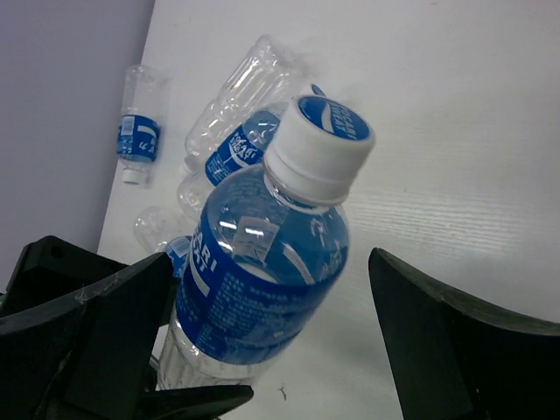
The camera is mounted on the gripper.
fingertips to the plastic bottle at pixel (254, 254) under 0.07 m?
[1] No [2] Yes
2
